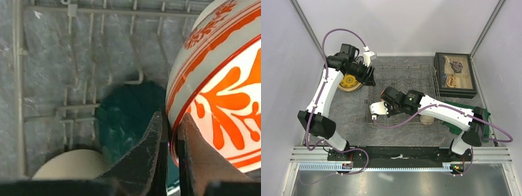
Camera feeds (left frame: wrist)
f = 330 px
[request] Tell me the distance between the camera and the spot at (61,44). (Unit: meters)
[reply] 0.307
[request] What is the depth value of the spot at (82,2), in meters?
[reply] 0.289
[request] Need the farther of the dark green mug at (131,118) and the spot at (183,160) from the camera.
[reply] dark green mug at (131,118)
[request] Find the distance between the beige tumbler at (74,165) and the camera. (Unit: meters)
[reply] 0.339
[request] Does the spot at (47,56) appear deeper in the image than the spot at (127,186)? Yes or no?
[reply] yes
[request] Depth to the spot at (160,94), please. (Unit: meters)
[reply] 0.339
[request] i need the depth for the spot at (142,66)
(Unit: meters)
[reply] 0.348
